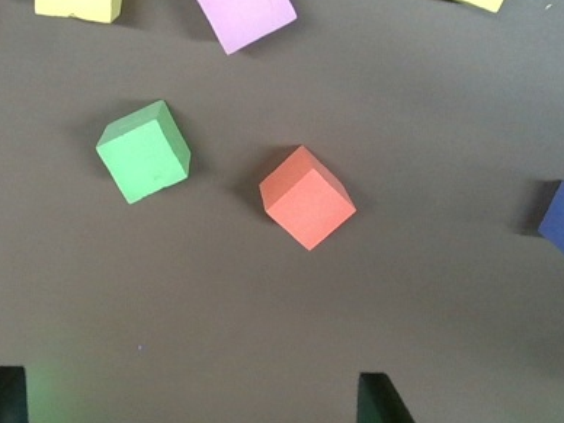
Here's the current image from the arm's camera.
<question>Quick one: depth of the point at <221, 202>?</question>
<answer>57.1 cm</answer>
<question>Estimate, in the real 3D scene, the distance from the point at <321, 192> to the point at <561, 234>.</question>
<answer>26.2 cm</answer>
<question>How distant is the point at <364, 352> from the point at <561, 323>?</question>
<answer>23.4 cm</answer>
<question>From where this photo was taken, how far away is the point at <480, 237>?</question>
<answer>62.7 cm</answer>
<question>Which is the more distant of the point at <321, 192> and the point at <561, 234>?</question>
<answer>the point at <561, 234></answer>
